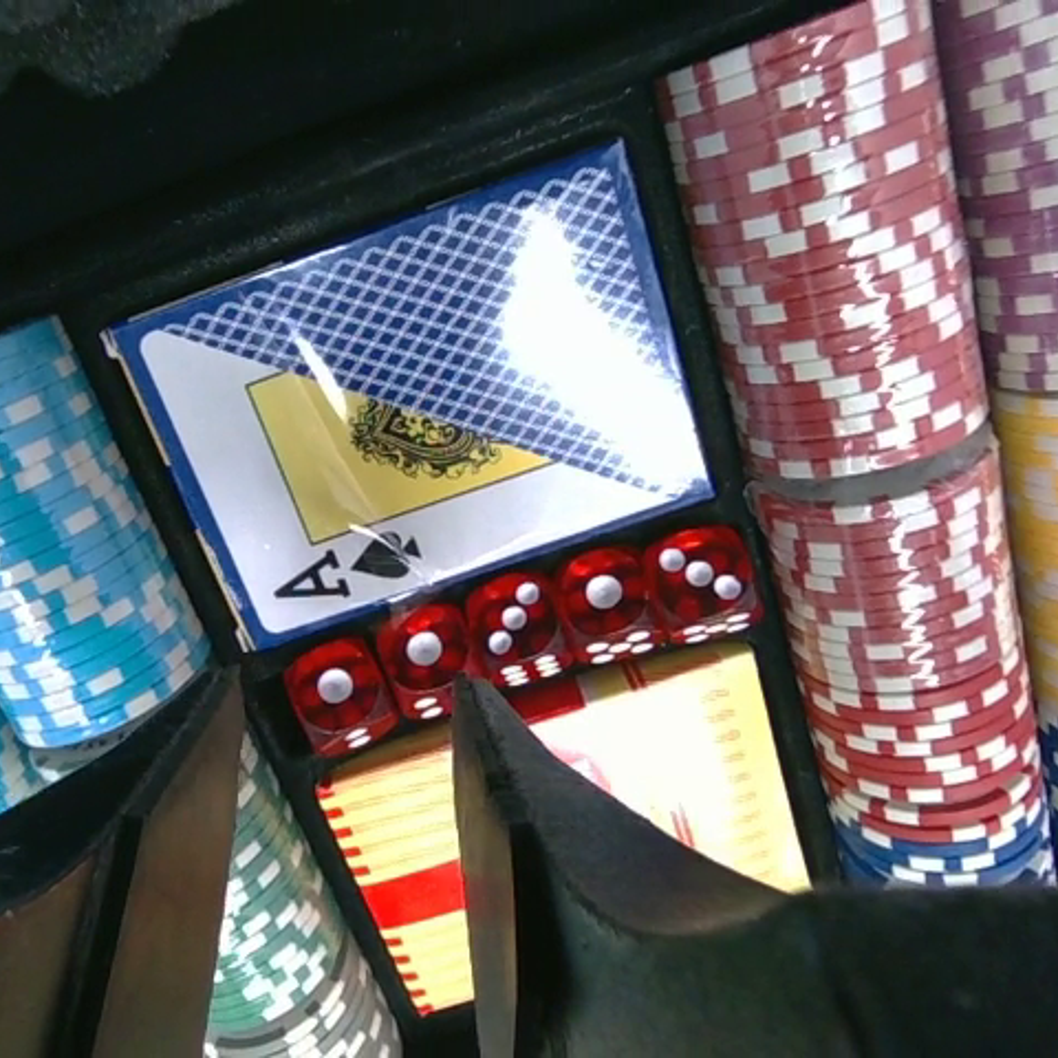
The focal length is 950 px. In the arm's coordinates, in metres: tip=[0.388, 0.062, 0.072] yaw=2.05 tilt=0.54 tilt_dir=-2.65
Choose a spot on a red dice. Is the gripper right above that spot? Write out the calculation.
Red dice: pixel (338, 699)
Spot straight below the gripper: (352, 617)
Error right in the image ≈ -0.003 m
Error up in the image ≈ -0.017 m
Image right, in the arm's axes = (cos(yaw), sin(yaw)) = (cos(2.05), sin(2.05)) = (-0.461, 0.887)
Image up, in the arm's axes = (-sin(yaw), cos(yaw)) = (-0.887, -0.461)
Move = error right · image right + error up · image up = -0.003 · (-0.461, 0.887) + (-0.017) · (-0.887, -0.461) = (0.016, 0.005) m
Goal = tip + move = (0.388, 0.062) + (0.016, 0.005) = (0.404, 0.067) m
Length of the move = √(0.016² + 0.005²) = 0.017 m
Lined up (within 0.02 m)? 0.017 < 0.02, so yes
